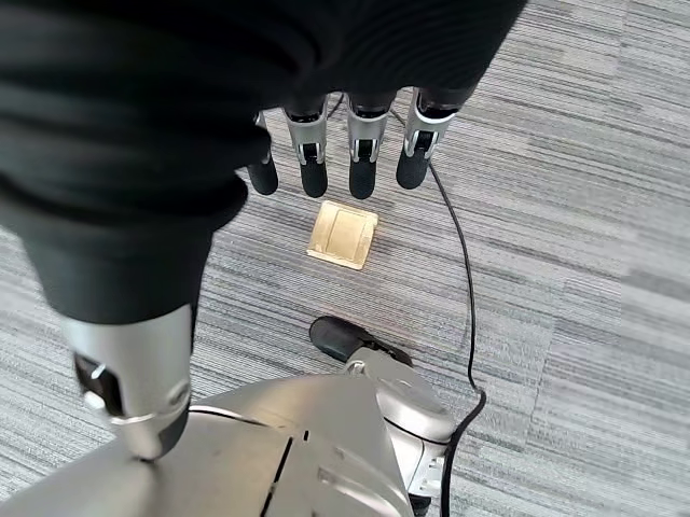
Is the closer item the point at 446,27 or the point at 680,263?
the point at 446,27

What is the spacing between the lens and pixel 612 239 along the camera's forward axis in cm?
58.8

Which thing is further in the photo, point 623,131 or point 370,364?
point 623,131

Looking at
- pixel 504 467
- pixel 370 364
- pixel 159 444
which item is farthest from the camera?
pixel 504 467

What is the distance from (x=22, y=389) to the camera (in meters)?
0.629

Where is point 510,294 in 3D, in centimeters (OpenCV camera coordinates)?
(31.1, 3.4, 58.4)

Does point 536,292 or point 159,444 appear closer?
point 159,444

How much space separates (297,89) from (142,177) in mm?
40

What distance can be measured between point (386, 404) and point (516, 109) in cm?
60.9

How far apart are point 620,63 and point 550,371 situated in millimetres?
583

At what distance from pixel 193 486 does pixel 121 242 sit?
0.065 meters

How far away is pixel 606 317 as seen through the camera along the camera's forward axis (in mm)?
575

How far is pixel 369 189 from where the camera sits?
20.4 centimetres

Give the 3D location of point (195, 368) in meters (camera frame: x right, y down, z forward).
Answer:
(-0.233, 0.166, 0.600)

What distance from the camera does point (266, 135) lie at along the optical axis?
2.52 inches

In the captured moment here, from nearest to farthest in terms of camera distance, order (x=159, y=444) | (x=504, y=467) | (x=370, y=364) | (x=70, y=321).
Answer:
(x=70, y=321)
(x=159, y=444)
(x=370, y=364)
(x=504, y=467)

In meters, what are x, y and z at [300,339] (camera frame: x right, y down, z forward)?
(-0.049, 0.114, 0.595)

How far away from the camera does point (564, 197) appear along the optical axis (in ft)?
1.970

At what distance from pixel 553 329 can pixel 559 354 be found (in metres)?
0.043

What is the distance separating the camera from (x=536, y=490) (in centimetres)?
55.6

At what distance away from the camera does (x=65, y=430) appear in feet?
2.001

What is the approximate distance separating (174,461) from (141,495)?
1.3cm

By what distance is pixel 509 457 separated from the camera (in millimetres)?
563
